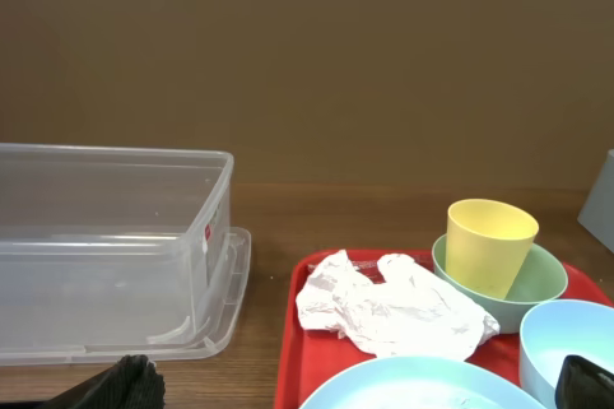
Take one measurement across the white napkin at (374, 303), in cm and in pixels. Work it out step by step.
Actual span ≈ 15.5 cm
Endpoints: (297, 298), (485, 311)
Apparent span = √((485 - 297)² + (311 - 298)²) = 188 px
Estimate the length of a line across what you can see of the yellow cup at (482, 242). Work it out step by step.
Actual span ≈ 6.9 cm
Endpoints: (447, 225), (521, 262)
Apparent span = √((521 - 447)² + (262 - 225)²) = 83 px
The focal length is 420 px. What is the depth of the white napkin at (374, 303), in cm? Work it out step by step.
Distance from the camera = focal length × actual span / apparent span = 420 × 15.5 / 188 = 34.6 cm
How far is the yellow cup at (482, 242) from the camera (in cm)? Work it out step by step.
Distance from the camera = focal length × actual span / apparent span = 420 × 6.9 / 83 = 34.9 cm
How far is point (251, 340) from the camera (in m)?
0.338
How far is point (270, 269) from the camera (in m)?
0.425
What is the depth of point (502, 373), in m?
0.322
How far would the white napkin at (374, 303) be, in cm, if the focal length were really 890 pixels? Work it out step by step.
Distance from the camera = focal length × actual span / apparent span = 890 × 15.5 / 188 = 73.4 cm
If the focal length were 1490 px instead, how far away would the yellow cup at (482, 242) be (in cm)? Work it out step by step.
Distance from the camera = focal length × actual span / apparent span = 1490 × 6.9 / 83 = 123.9 cm
